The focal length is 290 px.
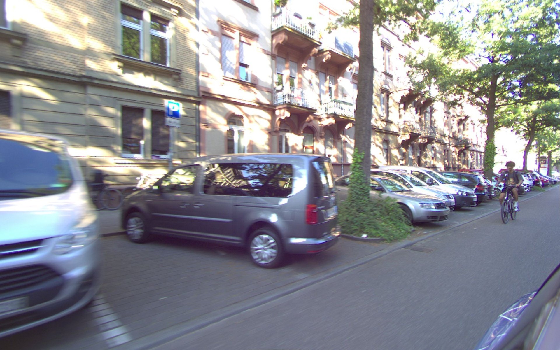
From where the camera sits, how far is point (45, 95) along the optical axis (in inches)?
344

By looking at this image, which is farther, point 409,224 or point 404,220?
point 409,224

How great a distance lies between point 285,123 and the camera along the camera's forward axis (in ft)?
52.2

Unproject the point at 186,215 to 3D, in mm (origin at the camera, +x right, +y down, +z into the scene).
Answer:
(-1660, 778, 5350)

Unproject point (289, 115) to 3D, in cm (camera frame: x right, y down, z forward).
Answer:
(71, -293, 1579)

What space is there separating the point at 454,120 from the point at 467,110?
503 centimetres

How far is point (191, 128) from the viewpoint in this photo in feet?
38.7

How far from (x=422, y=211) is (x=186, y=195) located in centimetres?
632

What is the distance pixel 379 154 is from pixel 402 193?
566 inches

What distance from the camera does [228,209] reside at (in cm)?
494

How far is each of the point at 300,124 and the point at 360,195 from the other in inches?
361

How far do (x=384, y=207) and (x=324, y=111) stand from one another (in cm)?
1072

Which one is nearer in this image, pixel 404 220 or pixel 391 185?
pixel 404 220

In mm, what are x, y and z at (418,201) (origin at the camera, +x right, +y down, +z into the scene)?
(3969, 808, 8069)

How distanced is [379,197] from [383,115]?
16.1m

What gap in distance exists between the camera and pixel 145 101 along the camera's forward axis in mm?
10605

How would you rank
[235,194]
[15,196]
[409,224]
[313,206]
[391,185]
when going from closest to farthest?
1. [15,196]
2. [313,206]
3. [235,194]
4. [409,224]
5. [391,185]

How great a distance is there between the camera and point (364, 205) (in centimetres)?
740

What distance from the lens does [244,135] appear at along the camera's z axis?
46.4ft

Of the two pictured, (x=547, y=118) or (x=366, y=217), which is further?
(x=547, y=118)

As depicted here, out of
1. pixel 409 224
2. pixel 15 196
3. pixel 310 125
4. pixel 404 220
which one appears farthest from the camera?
pixel 310 125

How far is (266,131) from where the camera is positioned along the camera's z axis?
14.5m

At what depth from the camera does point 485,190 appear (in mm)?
13519
